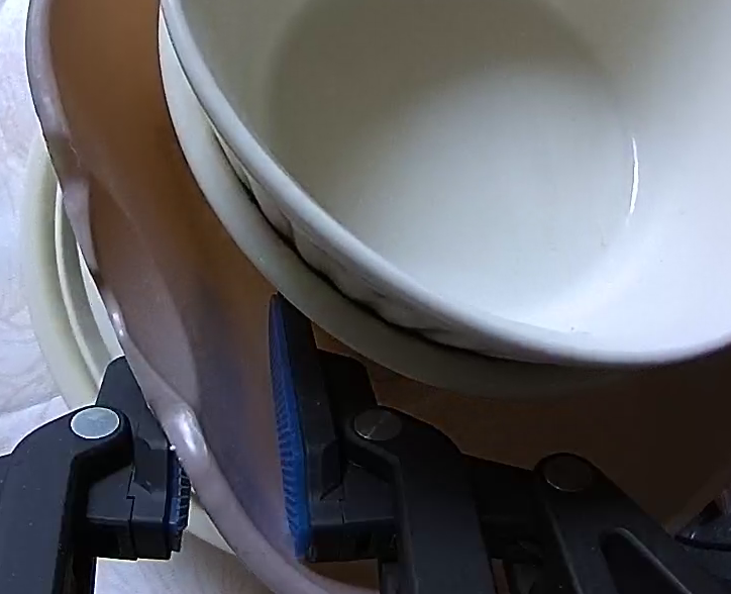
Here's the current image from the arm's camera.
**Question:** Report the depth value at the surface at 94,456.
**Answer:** About 3.0 in.

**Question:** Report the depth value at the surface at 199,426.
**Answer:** About 3.3 in.

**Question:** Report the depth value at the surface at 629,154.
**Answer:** About 5.0 in.

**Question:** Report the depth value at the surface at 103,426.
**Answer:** About 3.1 in.

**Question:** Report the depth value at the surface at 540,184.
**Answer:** About 4.8 in.

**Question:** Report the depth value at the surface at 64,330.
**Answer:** About 5.2 in.

